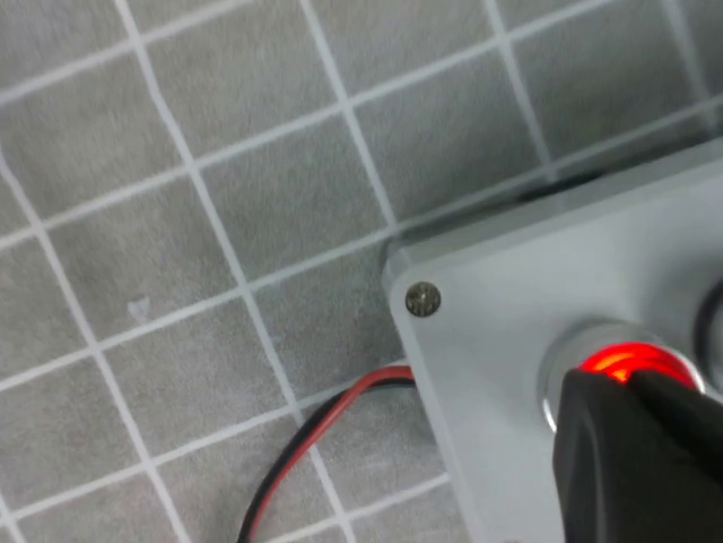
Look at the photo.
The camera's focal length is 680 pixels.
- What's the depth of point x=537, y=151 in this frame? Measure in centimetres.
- 19.3 cm.
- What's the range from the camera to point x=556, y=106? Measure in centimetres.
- 19.2 cm.
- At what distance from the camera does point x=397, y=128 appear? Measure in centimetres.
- 19.3 cm.
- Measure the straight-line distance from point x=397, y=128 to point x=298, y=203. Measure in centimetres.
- 3.5 cm.
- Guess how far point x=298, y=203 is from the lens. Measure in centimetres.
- 19.6 cm.
